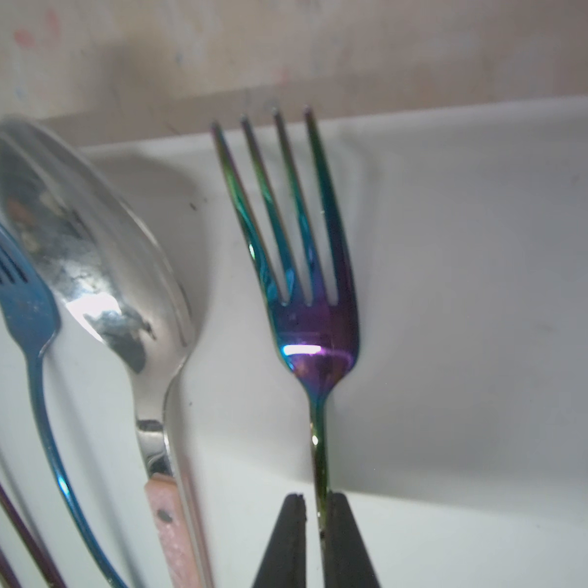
Input: From the camera's view, is it untrue that the pink handle seen at (x=171, y=529) is not to the left of the rainbow-tinted fork seen at (x=313, y=325)?
Output: yes
Input: Making a two-panel strip of the rainbow-tinted fork seen at (x=313, y=325) and the pink handle seen at (x=171, y=529) arranged as they are in the photo, which panel goes on the left, the rainbow-tinted fork seen at (x=313, y=325) or the pink handle seen at (x=171, y=529)?
Output: the pink handle
Input: Is it true that the rainbow-tinted fork seen at (x=313, y=325) is closer to the camera than the pink handle seen at (x=171, y=529)?
Output: yes
